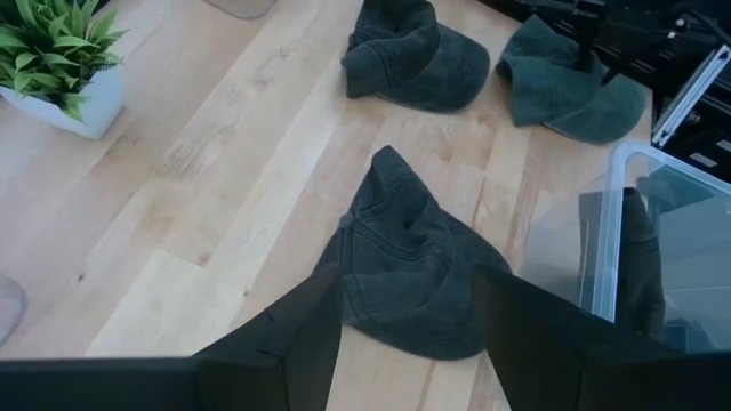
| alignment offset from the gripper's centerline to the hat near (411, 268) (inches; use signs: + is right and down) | [1.1, 4.1] |
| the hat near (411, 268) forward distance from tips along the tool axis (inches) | 7.6 |
